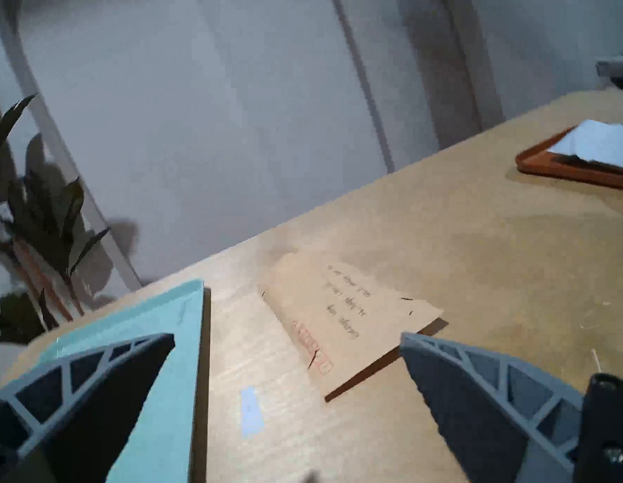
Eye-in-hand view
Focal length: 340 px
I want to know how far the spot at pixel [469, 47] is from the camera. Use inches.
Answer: 69.6 inches
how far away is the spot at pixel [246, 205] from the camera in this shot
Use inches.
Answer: 64.3 inches
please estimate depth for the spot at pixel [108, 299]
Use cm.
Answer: 134.9 centimeters
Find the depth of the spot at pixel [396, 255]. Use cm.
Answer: 34.6 centimeters
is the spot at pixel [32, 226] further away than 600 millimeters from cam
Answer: Yes
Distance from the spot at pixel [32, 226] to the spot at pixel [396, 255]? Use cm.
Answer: 130.2 centimeters
